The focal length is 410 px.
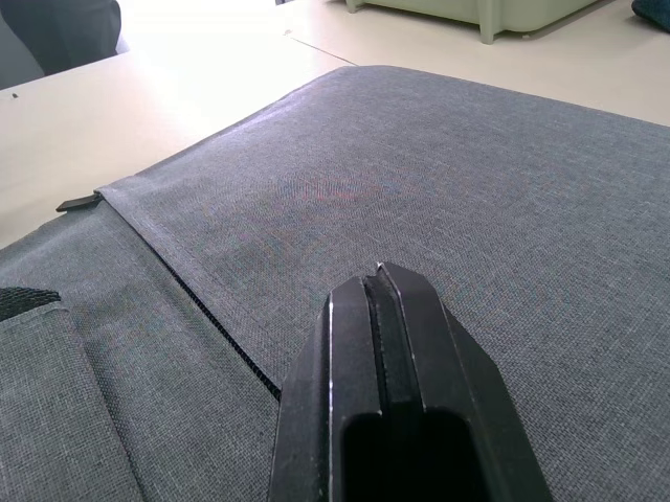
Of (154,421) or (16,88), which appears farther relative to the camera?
(16,88)

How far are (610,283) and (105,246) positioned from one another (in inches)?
6.54

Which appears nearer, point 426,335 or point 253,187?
point 426,335

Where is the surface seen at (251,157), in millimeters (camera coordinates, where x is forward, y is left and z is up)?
(181, 37, 41)

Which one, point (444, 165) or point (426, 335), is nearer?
point (426, 335)

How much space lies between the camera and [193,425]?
0.090 m

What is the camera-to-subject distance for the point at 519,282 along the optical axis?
10.4 cm

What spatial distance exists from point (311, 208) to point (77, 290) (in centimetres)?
8.0

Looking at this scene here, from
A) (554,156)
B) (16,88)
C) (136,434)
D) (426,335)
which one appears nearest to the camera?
(426,335)

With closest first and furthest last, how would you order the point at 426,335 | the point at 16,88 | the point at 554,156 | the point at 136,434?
the point at 426,335 → the point at 136,434 → the point at 554,156 → the point at 16,88

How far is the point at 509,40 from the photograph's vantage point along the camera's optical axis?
0.356 meters

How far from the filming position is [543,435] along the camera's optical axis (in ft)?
0.253

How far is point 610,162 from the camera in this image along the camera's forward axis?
13.5 cm

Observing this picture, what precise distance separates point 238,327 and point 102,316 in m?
0.048

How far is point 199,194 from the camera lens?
0.168 m

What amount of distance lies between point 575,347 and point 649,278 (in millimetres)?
30

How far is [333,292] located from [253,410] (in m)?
0.034

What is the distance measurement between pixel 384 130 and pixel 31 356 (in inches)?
5.74

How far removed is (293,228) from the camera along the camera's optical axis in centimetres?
13.5

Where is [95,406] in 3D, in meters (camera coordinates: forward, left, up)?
(0.091, 0.054, -0.035)

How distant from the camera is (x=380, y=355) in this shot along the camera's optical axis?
6.3cm

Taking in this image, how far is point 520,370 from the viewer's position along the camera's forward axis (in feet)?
0.285

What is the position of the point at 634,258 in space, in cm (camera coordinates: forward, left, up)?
(10.4, -7.7, -0.3)
